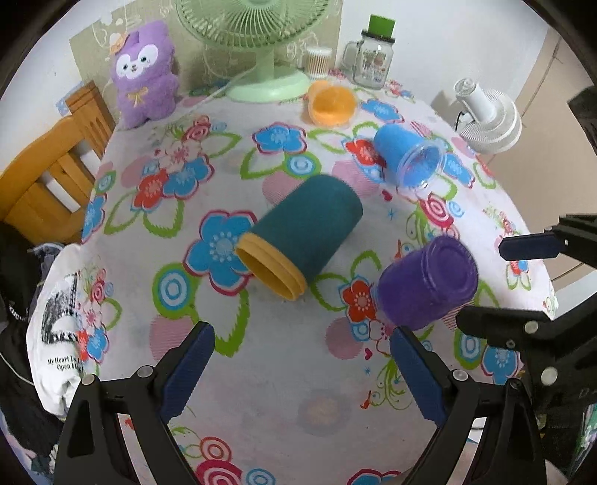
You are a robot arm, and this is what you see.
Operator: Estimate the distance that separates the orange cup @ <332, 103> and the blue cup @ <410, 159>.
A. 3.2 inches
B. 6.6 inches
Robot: B
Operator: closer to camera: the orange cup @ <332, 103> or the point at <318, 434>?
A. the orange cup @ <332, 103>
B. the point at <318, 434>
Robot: B
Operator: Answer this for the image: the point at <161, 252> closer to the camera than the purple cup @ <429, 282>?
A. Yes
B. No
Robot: B
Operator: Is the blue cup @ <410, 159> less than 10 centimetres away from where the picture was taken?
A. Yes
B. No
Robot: B
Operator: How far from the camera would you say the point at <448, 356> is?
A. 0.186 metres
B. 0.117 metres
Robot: A
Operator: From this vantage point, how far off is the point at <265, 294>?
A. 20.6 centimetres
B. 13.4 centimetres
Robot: A
